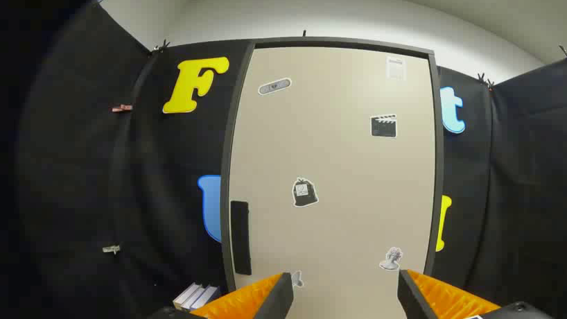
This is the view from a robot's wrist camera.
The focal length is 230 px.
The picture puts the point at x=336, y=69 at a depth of 0.371 m.
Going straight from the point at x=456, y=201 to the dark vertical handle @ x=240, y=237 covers 0.910 m.
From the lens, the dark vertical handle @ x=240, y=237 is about 0.365 m away.
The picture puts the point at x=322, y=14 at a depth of 1.027 m.
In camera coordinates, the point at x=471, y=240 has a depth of 0.724 m.
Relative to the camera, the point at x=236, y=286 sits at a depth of 0.361 m.
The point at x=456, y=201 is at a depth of 0.759 m.
